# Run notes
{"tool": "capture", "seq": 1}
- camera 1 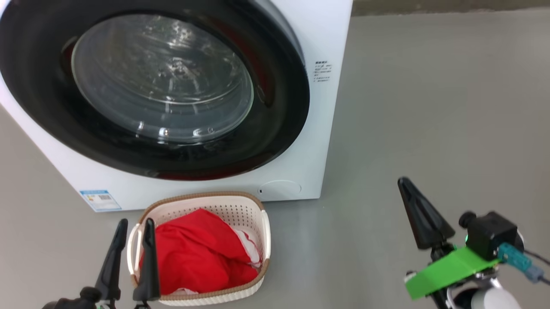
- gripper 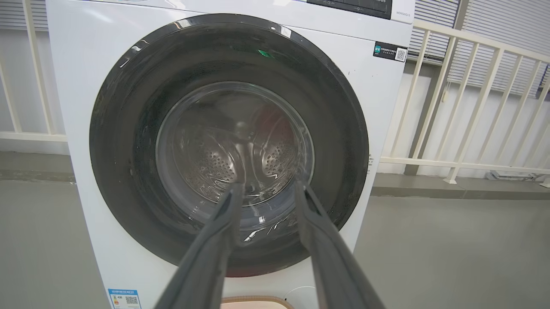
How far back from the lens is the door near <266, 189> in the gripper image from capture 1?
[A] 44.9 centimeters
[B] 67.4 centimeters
[A] 44.9 centimeters
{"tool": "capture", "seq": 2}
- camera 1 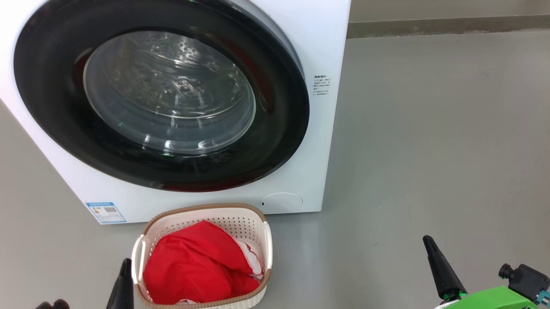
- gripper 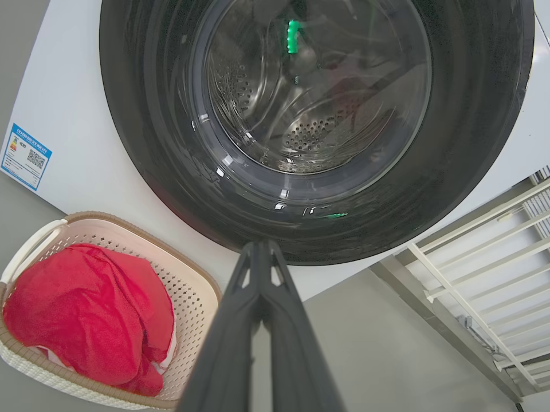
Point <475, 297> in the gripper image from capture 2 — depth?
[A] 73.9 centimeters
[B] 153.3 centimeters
[B] 153.3 centimeters
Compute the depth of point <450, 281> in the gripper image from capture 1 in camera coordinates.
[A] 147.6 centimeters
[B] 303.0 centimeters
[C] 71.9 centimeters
[C] 71.9 centimeters
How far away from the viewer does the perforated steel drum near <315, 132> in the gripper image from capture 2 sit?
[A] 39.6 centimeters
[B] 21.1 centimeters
[A] 39.6 centimeters
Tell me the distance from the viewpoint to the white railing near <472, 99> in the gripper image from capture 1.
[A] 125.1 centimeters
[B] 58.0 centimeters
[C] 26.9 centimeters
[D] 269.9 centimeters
[A] 125.1 centimeters
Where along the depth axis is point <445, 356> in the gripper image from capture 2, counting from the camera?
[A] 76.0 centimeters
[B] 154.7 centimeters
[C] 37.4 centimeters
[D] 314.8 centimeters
[B] 154.7 centimeters
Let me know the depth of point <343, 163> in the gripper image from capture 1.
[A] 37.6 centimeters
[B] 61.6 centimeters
[A] 37.6 centimeters
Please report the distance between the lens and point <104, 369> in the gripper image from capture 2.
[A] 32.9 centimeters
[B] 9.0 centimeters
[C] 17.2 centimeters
[A] 32.9 centimeters
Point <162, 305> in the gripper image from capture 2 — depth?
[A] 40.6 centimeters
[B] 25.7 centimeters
[A] 40.6 centimeters
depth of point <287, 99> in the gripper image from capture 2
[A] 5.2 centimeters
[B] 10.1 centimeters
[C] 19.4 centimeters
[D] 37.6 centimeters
[D] 37.6 centimeters
